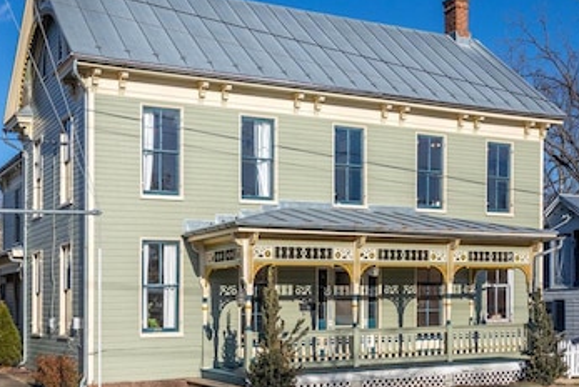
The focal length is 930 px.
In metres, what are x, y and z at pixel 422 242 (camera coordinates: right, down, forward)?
(3.04, 1.13, 21.17)

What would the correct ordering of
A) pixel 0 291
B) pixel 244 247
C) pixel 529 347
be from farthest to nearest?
pixel 0 291 → pixel 529 347 → pixel 244 247

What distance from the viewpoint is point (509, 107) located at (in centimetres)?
2505

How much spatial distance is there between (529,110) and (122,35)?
11.3 metres

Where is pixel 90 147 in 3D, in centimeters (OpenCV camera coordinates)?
(-420, -97, 1956)

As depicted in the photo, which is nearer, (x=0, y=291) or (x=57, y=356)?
(x=57, y=356)

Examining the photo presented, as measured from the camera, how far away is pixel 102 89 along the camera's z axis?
1975 cm

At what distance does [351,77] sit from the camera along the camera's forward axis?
23313 millimetres

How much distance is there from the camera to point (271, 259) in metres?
19.1

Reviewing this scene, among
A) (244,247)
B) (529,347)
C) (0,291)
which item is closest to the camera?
(244,247)

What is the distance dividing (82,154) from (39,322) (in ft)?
19.0

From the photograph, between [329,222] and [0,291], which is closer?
[329,222]

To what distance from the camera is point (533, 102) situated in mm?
25961

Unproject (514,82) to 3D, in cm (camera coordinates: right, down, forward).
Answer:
(642, -315, 2677)

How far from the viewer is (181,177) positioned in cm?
2063

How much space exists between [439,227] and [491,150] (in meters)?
4.84

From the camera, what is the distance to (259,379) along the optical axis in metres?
18.5

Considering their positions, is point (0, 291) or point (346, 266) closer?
point (346, 266)

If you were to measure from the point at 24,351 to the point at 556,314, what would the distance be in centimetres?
1638

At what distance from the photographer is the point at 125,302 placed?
1969cm

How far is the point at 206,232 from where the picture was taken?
772 inches

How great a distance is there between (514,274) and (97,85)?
40.5 feet

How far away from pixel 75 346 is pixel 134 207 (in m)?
3.33
